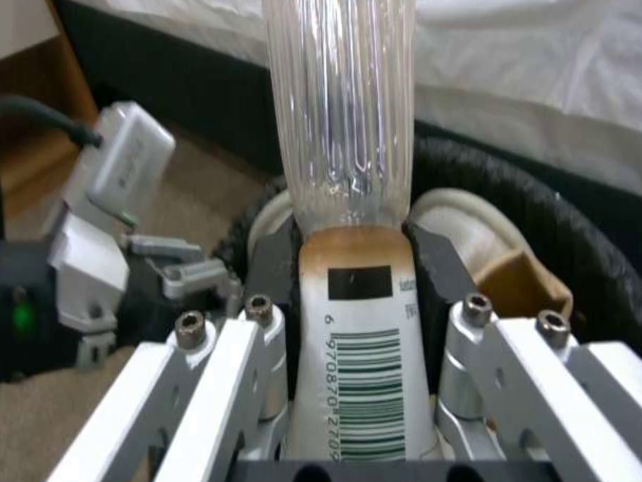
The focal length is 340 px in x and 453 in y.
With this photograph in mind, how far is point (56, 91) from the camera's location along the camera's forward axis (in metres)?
0.976

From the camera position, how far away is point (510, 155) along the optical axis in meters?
0.351

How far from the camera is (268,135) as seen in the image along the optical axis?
574mm

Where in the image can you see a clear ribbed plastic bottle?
(344,111)

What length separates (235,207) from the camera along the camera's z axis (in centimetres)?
84.9

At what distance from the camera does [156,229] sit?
2.721 feet

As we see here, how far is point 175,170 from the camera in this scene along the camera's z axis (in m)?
0.973
